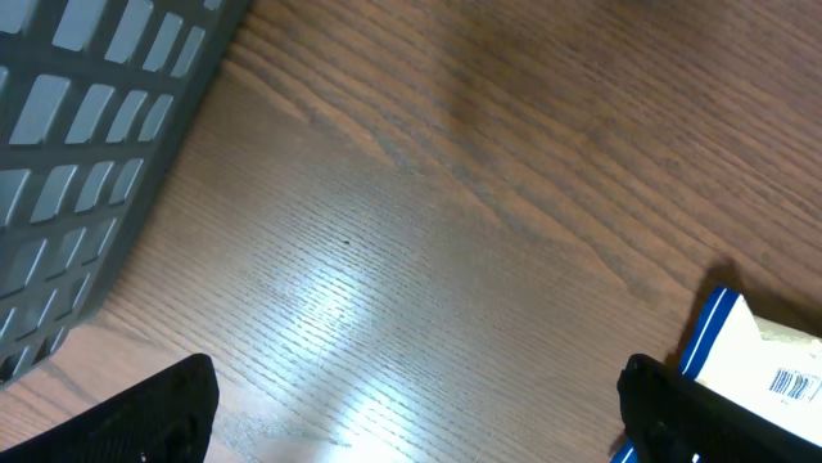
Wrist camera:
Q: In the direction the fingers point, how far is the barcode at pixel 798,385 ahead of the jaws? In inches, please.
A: 4.7 in
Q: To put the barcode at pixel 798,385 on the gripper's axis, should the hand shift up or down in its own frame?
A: down
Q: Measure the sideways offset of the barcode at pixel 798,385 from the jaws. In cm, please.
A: 24.0 cm to the right
